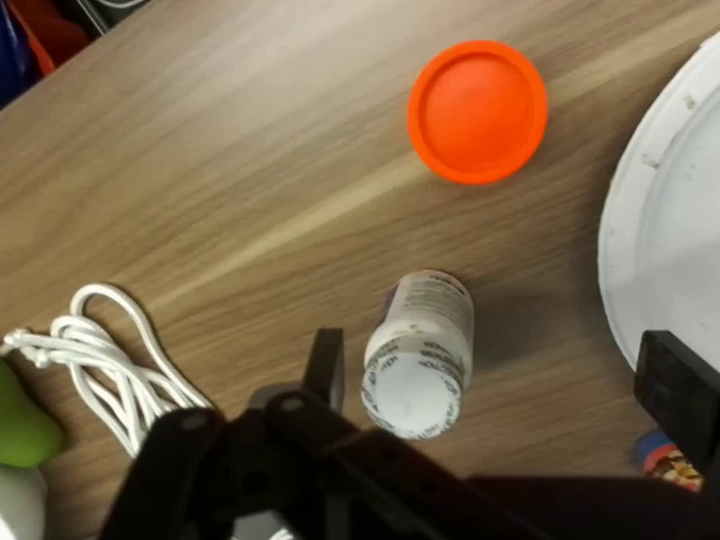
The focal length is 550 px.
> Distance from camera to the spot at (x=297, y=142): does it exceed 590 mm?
nope
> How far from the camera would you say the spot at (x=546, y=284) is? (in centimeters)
about 27.0 cm
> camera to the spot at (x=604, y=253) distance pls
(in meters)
about 0.238 m
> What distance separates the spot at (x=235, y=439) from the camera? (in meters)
about 0.111 m
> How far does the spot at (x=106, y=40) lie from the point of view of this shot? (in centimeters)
about 27.7 cm
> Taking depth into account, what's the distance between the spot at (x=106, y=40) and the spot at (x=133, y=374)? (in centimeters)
about 18.1 cm
